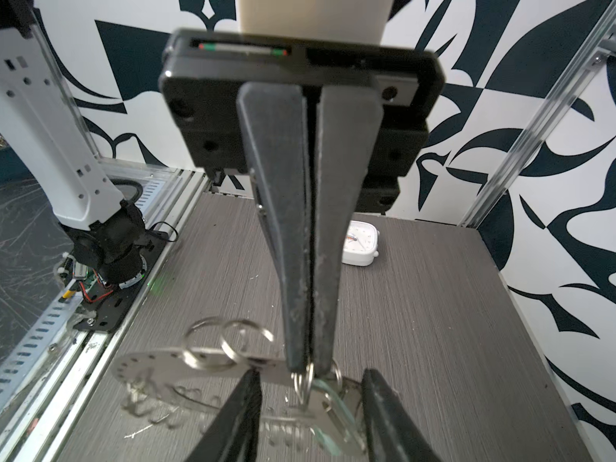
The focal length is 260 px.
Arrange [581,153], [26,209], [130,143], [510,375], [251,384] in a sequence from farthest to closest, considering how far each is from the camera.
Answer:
[130,143] > [26,209] > [581,153] > [510,375] > [251,384]

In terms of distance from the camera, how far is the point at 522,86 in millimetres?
511

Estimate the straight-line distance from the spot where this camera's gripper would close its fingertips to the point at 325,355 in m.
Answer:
0.032

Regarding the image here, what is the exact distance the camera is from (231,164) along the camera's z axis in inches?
4.65

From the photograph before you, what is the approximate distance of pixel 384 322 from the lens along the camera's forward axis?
0.465 meters

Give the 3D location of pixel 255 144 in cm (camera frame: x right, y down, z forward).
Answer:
(-1.5, -2.3, 7.4)

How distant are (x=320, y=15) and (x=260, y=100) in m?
0.035

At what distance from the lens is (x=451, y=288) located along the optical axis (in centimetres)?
53.6

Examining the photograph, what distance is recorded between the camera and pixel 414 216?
2.455 feet

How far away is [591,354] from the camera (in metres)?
0.410

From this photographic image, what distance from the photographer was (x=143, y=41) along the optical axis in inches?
20.10

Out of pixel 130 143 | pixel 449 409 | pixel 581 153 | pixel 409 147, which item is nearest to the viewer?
pixel 409 147

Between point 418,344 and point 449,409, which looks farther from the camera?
point 418,344

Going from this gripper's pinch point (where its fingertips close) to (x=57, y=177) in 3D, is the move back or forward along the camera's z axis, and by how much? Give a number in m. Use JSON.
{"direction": "forward", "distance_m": 0.208}

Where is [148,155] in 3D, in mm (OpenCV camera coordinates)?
(-413, -183, 682)

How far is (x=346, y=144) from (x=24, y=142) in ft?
1.220

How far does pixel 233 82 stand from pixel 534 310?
2.228ft

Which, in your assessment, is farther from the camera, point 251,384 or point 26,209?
point 26,209

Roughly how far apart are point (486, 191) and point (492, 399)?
0.464 meters

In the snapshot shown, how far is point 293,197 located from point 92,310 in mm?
496

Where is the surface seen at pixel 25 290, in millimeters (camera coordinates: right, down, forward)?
(-462, 92, 429)

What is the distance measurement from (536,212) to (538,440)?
39.7 centimetres

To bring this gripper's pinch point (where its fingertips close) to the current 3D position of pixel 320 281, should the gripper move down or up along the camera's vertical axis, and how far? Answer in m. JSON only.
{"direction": "up", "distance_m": 0.039}

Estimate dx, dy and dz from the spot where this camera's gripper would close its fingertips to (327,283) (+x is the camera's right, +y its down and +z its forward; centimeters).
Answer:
(0.5, -3.8, -2.3)

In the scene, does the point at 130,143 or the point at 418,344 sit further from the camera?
the point at 130,143

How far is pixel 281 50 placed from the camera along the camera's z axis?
89mm

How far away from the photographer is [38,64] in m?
0.261
